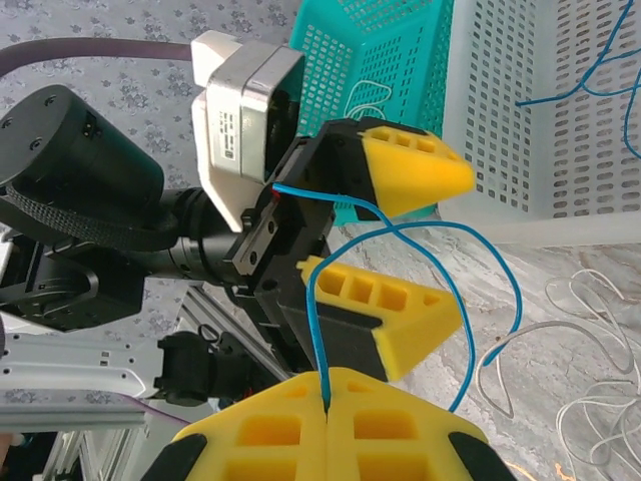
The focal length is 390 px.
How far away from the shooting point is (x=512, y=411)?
12.27 inches

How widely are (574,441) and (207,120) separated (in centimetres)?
32.1

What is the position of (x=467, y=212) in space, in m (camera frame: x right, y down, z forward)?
(0.105, -0.020, 0.282)

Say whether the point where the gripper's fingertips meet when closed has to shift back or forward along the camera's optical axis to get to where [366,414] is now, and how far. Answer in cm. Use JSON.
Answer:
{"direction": "back", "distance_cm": 2.2}

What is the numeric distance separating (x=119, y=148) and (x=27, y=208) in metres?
0.045

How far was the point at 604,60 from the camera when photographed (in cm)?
32.5

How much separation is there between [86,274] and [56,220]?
5.9 cm

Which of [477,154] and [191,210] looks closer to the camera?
[191,210]

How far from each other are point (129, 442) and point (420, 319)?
36.06 inches

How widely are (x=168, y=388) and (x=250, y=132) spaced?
0.424 metres

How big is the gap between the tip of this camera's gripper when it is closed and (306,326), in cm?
4.5

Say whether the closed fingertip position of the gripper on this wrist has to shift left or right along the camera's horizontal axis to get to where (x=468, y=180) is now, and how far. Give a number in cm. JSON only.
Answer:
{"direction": "right", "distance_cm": 7.6}

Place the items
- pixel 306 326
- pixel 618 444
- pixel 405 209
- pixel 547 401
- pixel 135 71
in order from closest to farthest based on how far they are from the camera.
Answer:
pixel 306 326, pixel 405 209, pixel 618 444, pixel 547 401, pixel 135 71

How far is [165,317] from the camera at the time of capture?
0.820 m

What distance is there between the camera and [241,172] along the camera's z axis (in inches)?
6.48

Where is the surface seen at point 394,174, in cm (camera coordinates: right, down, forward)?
(4.0, -3.7, 21.7)

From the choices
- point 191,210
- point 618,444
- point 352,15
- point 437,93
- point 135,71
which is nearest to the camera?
point 191,210

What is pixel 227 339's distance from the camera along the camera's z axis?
647 millimetres

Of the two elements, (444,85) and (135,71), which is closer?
(444,85)

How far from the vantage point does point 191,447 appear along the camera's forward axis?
0.060 metres

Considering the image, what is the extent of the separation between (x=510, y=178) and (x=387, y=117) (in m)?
0.229

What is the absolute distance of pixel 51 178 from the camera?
156 mm

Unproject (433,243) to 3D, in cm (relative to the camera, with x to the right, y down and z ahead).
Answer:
(11.7, 0.2, 41.3)

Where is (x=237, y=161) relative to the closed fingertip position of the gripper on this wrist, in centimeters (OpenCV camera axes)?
(-3.5, -6.8, 6.6)

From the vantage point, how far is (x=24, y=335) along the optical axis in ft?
1.318

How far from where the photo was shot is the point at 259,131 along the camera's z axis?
14.7 cm
